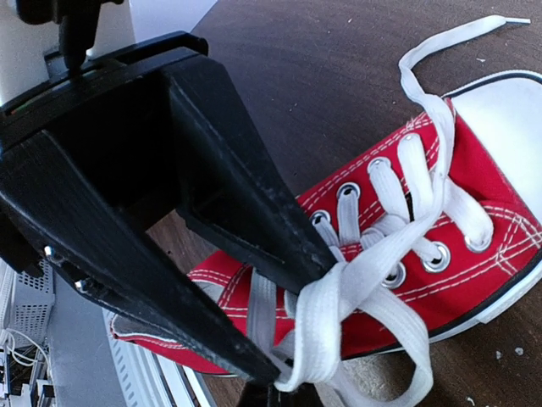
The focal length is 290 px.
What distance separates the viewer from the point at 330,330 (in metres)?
0.062

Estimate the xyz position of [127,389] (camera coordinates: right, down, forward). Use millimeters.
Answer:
(-154, 195, 226)

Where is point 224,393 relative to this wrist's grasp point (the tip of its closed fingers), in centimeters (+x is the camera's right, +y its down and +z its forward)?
(-3.6, 7.7, 7.2)

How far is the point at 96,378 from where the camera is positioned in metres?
0.274

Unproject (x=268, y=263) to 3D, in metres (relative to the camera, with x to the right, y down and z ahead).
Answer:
(-0.002, 0.018, 0.085)

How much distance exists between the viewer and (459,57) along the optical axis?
0.138m

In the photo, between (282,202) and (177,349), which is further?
(177,349)

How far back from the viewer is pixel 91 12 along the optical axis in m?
0.066

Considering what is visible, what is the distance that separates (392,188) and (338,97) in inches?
4.48

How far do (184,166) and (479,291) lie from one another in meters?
0.108

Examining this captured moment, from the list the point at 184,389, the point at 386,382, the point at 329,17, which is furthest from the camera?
the point at 329,17

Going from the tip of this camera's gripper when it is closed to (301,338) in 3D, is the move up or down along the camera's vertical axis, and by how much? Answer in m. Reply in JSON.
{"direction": "up", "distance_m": 0.022}

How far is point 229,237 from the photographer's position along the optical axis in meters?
0.094

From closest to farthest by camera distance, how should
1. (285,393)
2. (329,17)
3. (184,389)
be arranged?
(285,393)
(184,389)
(329,17)

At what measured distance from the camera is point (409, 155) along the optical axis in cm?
9.7

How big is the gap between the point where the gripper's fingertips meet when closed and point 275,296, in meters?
0.023

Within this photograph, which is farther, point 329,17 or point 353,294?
point 329,17

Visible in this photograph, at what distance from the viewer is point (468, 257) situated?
0.250ft

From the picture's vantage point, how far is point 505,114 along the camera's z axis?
0.078 m

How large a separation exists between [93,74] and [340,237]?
0.101 metres

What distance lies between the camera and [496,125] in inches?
3.13

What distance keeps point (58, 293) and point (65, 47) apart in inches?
24.75

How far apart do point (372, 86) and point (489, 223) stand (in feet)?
0.432

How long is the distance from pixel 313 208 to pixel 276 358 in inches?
2.42

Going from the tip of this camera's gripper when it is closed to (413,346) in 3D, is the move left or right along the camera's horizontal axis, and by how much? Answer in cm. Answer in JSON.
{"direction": "right", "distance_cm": 3.9}

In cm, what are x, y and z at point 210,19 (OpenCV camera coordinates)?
(-11.3, -31.6, 42.1)

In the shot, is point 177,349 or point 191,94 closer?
point 191,94
